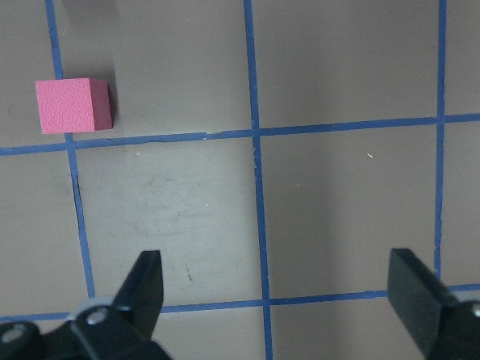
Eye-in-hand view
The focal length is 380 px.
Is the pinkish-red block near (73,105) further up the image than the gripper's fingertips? Yes.
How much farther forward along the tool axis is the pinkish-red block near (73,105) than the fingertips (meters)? About 0.272m.
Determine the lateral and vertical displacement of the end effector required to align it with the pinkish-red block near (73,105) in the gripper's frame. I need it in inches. Left: 8.3in, then up: 1.9in.
